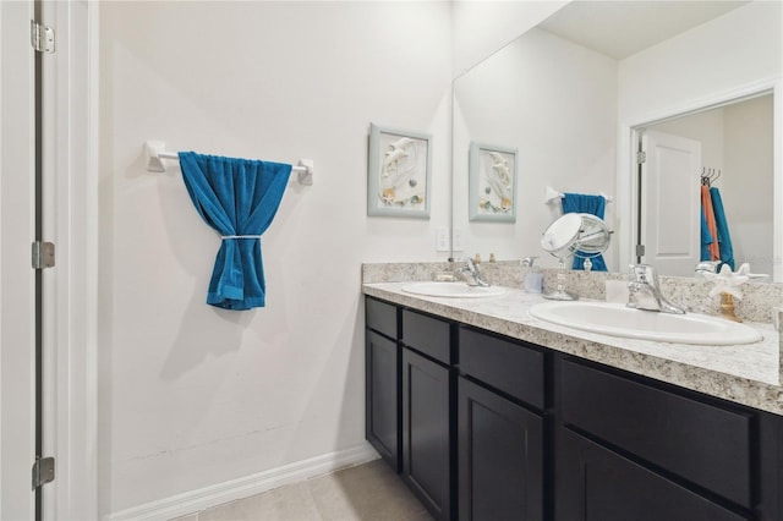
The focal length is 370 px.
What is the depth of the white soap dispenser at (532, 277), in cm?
154.6
